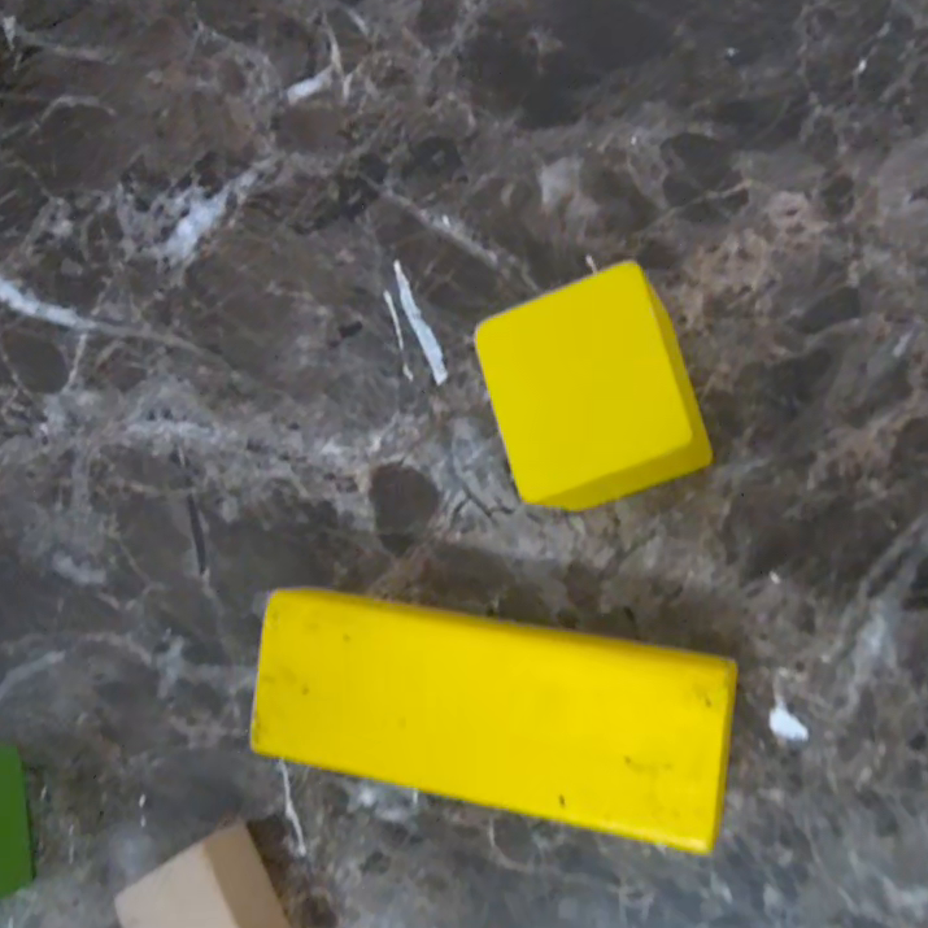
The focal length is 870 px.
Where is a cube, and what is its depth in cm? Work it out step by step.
Position in the image: (589, 383)
Opposite edges: (497, 422), (684, 359)
Apparent span = sqrt((684 - 497)^2 + (422 - 359)^2) = 197 px
True span: about 3.2 cm
Distance = focal length * true span / apparent span = 870 * 3.2 / 197 = 14.1 cm
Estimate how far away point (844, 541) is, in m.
0.158
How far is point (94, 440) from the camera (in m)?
0.199
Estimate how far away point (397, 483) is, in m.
0.180
